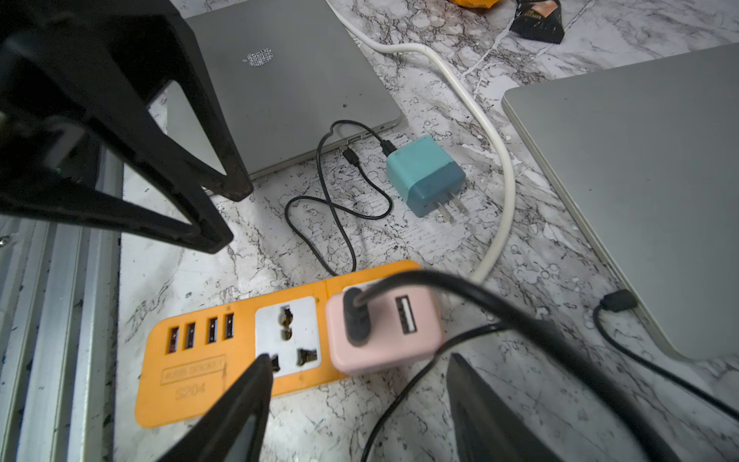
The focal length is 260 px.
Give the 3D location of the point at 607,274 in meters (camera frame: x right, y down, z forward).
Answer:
(0.162, 0.031, 0.169)

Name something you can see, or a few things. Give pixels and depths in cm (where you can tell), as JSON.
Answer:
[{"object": "white cord", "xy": [509, 180]}, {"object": "pink charger", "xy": [384, 332], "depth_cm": 9.3}, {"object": "orange power strip", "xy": [239, 320], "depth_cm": 14.5}, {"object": "grey laptop", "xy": [640, 167], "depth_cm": 19.1}]

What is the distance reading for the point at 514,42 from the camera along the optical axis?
29.5cm

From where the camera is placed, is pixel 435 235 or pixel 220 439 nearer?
pixel 220 439

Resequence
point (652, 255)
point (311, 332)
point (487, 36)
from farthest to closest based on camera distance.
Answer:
point (487, 36) > point (652, 255) > point (311, 332)

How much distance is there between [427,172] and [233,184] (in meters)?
0.13

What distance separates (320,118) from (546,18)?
0.27 meters

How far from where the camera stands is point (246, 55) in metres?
0.31

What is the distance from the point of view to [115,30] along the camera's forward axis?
9.4 centimetres

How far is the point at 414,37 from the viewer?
320mm

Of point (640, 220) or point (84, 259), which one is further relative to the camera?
point (84, 259)

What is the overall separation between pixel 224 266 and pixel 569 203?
257mm

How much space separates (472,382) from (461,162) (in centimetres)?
18.3

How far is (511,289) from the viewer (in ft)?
0.56

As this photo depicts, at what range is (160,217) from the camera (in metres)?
0.11

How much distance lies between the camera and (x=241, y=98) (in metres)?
0.27

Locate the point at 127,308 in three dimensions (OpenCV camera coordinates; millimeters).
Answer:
(-168, 56, 185)

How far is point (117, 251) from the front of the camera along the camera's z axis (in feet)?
0.72
